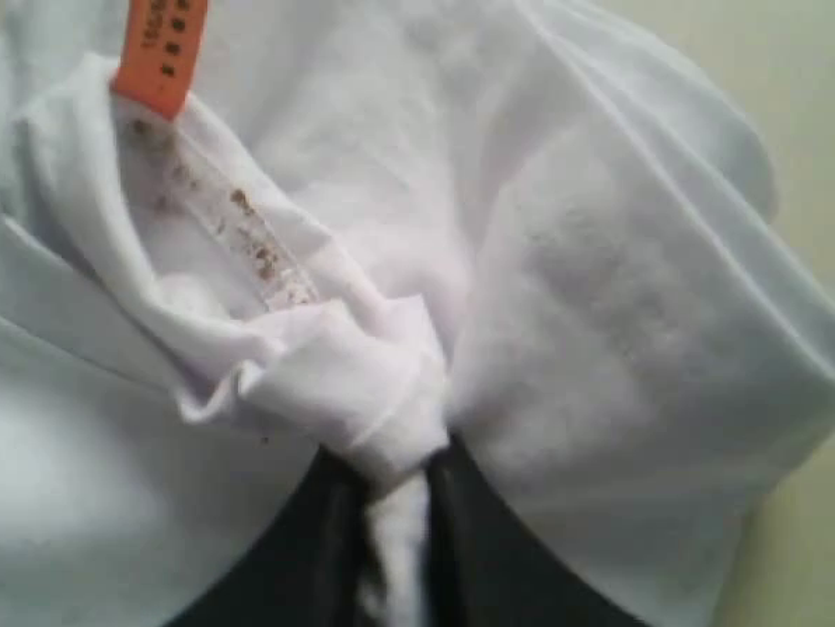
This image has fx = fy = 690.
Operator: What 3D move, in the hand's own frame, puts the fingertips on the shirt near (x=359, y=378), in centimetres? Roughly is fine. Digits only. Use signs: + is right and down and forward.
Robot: [-1, -2, 0]
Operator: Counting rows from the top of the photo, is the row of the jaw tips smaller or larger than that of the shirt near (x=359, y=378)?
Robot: larger
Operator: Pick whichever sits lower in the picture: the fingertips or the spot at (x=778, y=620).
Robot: the spot at (x=778, y=620)
